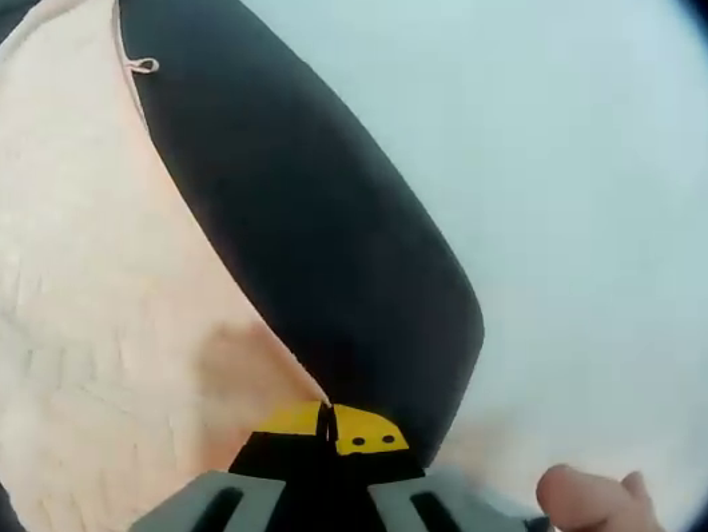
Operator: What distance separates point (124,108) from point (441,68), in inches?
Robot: 13.5 in
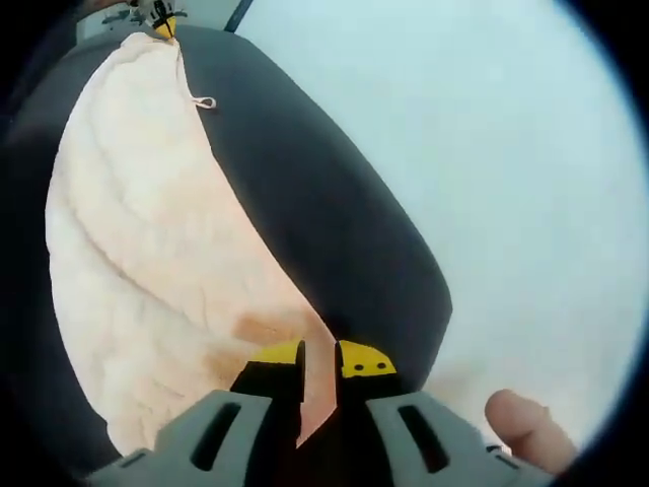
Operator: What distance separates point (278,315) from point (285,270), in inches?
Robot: 1.5 in
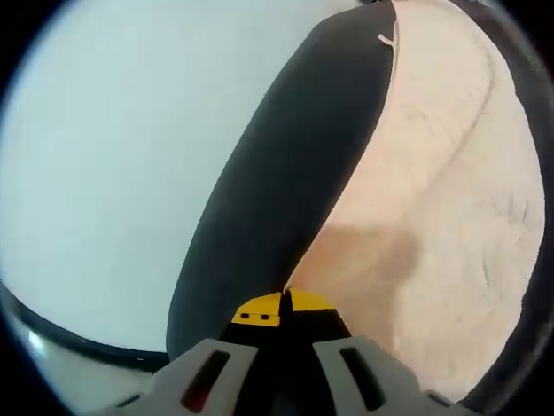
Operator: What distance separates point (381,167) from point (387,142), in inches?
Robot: 1.0 in
